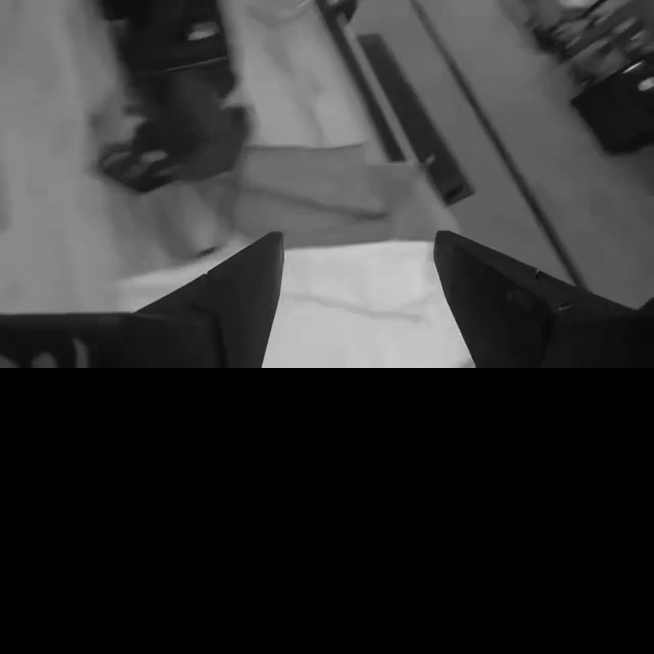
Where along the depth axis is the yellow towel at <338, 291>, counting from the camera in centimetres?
42.8cm.
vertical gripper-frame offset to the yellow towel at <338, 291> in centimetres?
22.3cm down.
